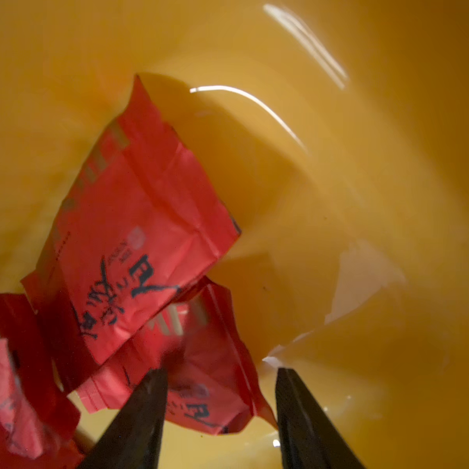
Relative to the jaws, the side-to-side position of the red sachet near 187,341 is 13 millimeters left.
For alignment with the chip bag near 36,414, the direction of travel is left.
